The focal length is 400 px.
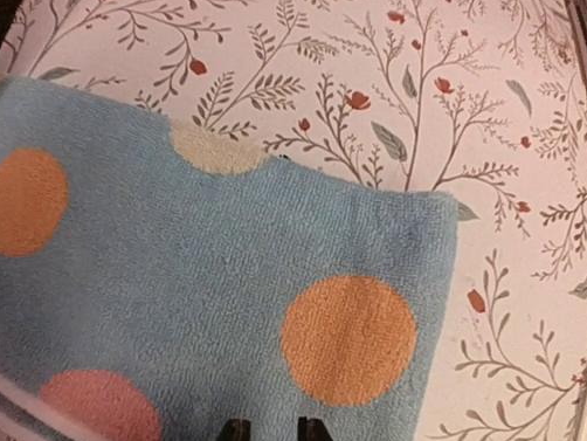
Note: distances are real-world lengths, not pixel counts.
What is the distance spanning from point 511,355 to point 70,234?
186 millimetres

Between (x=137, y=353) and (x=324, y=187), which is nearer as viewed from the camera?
(x=137, y=353)

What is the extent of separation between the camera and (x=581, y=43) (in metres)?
0.264

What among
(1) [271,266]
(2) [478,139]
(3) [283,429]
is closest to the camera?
(3) [283,429]

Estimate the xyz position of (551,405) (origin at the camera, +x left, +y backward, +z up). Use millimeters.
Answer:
(-120, -144, -84)

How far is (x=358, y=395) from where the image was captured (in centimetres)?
11.6

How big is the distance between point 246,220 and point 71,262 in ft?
0.212

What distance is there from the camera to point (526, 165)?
7.55 inches

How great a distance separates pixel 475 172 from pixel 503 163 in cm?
2.2

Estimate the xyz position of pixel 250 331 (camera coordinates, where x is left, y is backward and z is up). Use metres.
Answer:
(0.014, -0.127, -0.037)

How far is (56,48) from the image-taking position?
0.578ft

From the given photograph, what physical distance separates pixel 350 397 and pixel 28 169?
0.147 metres

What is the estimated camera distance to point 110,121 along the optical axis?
14.5 centimetres

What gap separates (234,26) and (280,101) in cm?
5.7

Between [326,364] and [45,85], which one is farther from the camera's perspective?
[45,85]

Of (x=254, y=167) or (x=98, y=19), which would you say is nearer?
(x=254, y=167)

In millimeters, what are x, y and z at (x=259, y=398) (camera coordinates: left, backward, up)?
(11, -119, -57)

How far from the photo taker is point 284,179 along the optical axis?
0.485 feet

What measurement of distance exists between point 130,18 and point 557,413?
298 millimetres

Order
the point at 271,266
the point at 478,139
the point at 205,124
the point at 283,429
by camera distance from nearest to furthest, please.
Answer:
the point at 283,429 → the point at 271,266 → the point at 205,124 → the point at 478,139

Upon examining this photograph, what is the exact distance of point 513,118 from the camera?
0.204 meters

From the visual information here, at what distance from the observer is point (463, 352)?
0.149m

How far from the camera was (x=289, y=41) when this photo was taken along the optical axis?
19.7 cm
